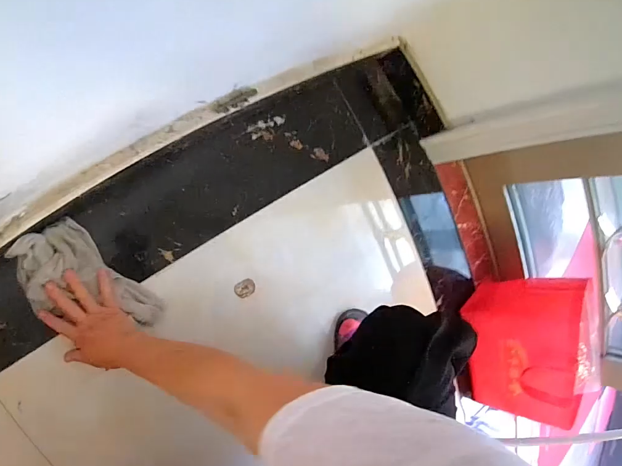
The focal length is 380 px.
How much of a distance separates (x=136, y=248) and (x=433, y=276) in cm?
62.3

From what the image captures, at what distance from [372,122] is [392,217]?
1.671ft

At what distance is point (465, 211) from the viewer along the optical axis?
87.3 centimetres

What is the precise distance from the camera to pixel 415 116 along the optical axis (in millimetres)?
783

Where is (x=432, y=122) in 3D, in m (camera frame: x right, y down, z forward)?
(0.266, -0.230, 0.746)

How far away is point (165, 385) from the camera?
0.366 m

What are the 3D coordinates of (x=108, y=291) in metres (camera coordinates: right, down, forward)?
(-0.284, 0.082, 0.474)

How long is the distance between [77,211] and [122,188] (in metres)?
0.077

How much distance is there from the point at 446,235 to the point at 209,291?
75.6 centimetres

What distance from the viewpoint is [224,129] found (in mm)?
590

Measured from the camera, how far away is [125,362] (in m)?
0.394

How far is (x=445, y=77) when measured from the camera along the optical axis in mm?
676

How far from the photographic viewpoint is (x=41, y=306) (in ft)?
1.424

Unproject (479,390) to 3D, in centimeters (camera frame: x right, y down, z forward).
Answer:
(44.3, 36.1, 81.2)

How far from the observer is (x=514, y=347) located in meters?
0.758

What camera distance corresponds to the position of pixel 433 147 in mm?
776
